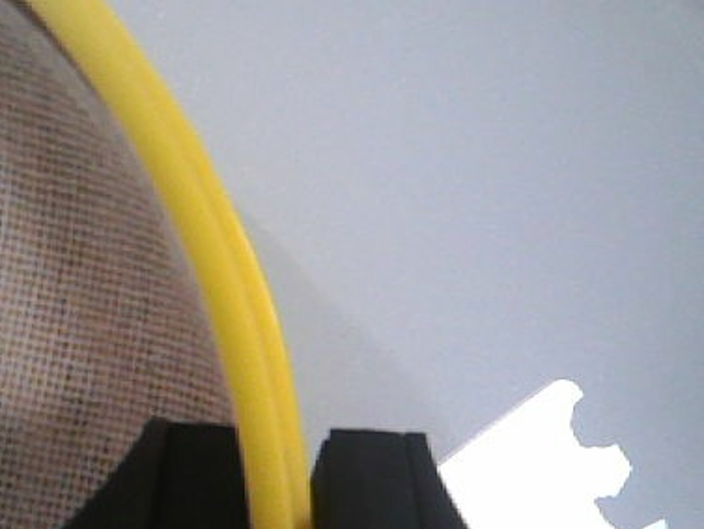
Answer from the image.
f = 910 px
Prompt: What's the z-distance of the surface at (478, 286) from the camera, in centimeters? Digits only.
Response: 25

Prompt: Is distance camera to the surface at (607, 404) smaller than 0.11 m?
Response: Nope

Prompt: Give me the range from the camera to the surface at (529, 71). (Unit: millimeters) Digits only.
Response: 260

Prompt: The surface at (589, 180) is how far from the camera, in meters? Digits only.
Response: 0.26

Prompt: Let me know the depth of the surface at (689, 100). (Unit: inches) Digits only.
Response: 11

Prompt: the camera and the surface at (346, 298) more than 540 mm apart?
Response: Nope

